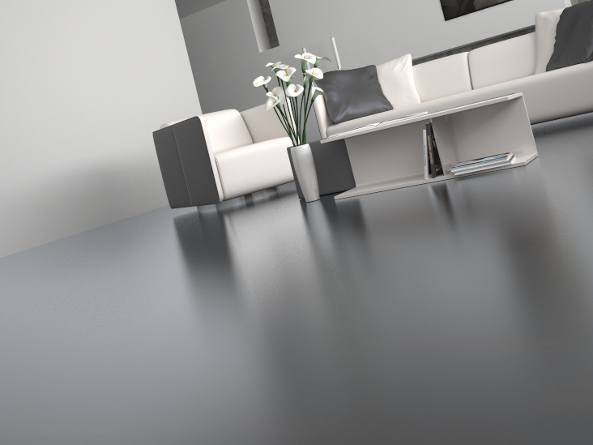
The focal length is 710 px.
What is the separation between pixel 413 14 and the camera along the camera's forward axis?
762 centimetres

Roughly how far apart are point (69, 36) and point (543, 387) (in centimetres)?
608

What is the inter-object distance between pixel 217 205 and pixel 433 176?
2034mm

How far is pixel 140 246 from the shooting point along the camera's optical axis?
3742 mm

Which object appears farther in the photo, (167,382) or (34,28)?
(34,28)

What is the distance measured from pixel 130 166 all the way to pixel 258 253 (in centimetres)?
441

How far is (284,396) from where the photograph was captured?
3.65 feet

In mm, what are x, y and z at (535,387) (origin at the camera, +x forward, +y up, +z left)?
(940, -201, -295)

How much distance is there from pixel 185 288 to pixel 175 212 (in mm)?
3540

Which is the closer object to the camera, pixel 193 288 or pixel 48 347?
pixel 48 347

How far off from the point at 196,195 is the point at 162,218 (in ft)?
1.65

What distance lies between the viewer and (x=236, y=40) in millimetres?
8867

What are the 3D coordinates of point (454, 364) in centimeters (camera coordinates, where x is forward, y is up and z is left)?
(108, -20, -23)

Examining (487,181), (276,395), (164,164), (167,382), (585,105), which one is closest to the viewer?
(276,395)

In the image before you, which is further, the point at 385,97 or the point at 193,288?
the point at 385,97

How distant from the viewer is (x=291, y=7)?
836 centimetres

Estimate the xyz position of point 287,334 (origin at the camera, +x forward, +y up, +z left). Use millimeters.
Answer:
(1441, -216, 18)

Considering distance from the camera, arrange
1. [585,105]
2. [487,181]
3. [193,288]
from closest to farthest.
[193,288] < [487,181] < [585,105]

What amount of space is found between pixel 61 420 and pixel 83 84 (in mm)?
5516

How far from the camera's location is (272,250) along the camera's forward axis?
2.54 metres

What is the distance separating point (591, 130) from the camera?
4080 millimetres

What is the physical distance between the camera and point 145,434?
1.09m

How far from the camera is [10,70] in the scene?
18.6ft
